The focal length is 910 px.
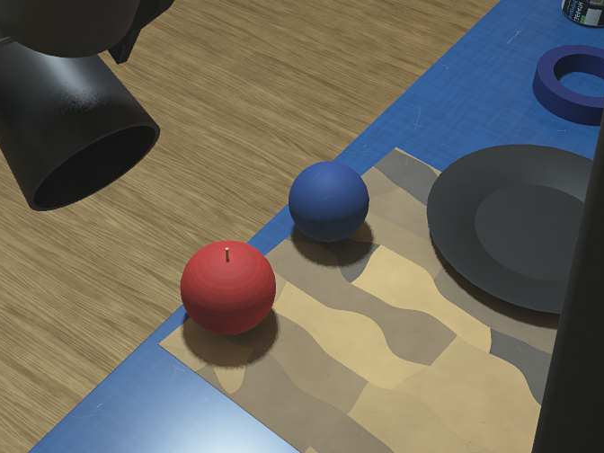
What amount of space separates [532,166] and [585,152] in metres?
0.07

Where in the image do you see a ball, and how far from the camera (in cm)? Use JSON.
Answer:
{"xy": [328, 201], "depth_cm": 75.3}

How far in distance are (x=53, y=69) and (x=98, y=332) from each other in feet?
3.82

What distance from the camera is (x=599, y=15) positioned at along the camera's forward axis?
3.423ft

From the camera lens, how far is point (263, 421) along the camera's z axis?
2.210 ft

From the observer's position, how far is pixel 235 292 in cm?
68.2

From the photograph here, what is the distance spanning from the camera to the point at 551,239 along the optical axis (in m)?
0.81

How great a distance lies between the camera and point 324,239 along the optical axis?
0.78 metres

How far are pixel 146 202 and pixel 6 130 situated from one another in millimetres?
1342

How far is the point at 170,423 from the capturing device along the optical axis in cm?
67.1

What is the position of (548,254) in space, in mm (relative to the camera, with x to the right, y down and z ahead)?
(217, 25, 795)

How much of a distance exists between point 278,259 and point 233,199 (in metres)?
1.03

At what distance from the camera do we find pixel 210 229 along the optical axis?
1.74m

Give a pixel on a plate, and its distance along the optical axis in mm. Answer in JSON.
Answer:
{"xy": [511, 220], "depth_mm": 823}

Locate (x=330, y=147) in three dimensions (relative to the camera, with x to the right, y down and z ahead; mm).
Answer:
(60, -166, 1921)

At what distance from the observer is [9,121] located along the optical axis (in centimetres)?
45.4

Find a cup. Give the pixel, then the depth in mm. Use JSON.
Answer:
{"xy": [60, 121], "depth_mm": 445}
